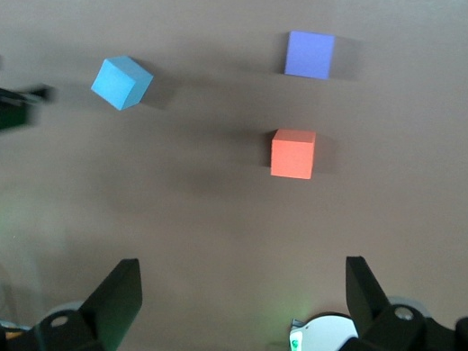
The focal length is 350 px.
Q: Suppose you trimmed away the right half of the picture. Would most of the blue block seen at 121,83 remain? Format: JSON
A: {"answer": "yes"}
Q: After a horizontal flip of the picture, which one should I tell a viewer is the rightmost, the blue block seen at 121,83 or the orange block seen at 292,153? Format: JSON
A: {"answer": "the blue block"}
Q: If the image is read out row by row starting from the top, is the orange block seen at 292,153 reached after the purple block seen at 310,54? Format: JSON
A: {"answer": "yes"}
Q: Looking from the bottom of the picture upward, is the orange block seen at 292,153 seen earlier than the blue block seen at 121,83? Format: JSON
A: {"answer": "yes"}
